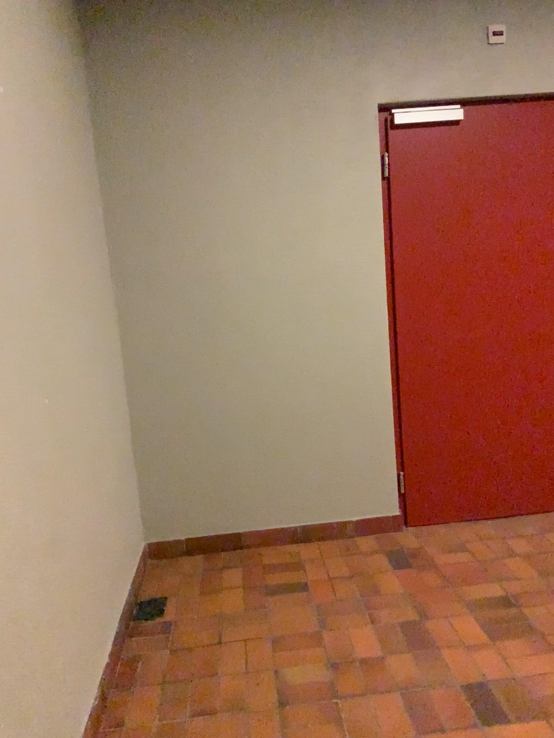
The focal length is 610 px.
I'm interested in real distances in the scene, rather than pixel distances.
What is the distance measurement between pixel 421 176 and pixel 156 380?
168 cm

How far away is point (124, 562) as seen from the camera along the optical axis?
2654mm

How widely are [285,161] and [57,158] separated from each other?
3.89 ft

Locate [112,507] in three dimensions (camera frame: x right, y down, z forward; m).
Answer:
(-0.67, 0.60, 2.51)

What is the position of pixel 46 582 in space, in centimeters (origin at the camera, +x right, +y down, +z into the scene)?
(-63, 61, 168)

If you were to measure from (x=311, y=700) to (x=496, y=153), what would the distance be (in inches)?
102

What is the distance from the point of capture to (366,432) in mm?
3195

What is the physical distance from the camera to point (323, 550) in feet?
10.2

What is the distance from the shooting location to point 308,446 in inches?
126

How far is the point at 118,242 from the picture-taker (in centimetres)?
297

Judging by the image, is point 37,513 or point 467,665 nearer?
point 37,513

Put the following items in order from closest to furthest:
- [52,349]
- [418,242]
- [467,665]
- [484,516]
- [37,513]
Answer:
[37,513] < [52,349] < [467,665] < [418,242] < [484,516]

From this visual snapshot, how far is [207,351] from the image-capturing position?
3084mm

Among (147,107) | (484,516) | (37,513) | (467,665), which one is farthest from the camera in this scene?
(484,516)

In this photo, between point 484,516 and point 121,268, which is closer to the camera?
point 121,268

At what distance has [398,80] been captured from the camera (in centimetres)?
296

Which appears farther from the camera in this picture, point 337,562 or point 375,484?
point 375,484

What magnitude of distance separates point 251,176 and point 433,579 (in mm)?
2065

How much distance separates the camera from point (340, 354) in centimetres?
313

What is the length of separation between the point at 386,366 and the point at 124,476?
1.41 m

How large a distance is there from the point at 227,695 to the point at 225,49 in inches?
107

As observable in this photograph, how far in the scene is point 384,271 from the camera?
309 cm

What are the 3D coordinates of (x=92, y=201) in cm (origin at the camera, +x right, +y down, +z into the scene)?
(-81, -70, 271)
